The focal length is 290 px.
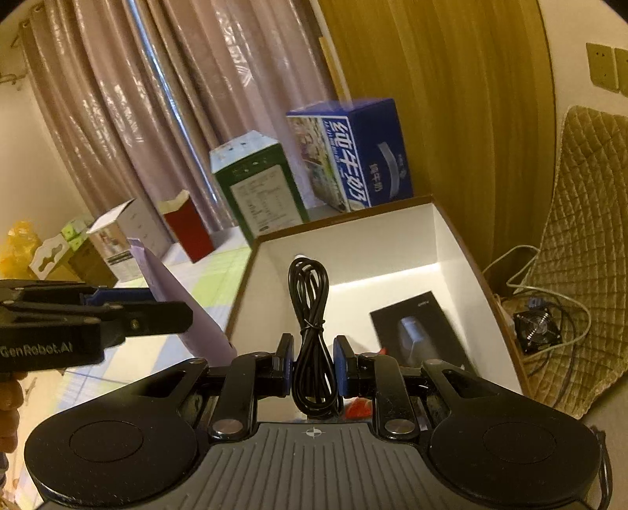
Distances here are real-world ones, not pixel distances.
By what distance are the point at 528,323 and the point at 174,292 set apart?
0.74 m

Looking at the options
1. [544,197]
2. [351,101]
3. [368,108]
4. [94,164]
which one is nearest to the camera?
[368,108]

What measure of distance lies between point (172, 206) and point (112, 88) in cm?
127.5

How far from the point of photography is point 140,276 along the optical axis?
2.297ft

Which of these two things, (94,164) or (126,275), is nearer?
(126,275)

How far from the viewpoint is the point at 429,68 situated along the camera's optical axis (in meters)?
0.44

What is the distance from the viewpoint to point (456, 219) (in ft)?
2.15

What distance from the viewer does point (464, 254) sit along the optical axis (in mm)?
263

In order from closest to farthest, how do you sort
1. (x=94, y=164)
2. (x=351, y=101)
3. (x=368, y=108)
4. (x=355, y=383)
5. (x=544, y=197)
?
(x=355, y=383) → (x=368, y=108) → (x=351, y=101) → (x=544, y=197) → (x=94, y=164)

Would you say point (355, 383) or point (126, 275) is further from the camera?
point (126, 275)

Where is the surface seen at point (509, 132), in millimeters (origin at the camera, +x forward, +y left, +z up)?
(502, -445, 316)

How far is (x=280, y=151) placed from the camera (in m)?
0.46

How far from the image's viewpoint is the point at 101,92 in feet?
3.64

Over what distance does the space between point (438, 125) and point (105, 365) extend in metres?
0.85

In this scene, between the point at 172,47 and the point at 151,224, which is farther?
the point at 172,47

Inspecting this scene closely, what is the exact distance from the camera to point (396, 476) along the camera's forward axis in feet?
0.14

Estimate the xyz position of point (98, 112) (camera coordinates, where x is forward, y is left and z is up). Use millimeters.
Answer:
(1166, 1225, 912)

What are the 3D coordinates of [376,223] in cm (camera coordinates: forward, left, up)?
(37.4, -8.4, 6.3)

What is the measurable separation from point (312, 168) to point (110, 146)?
4.753ft

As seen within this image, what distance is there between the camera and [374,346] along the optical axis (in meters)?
0.34

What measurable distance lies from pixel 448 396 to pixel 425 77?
0.60 m

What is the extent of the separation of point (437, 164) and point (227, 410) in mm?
646

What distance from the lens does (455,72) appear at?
0.44 meters
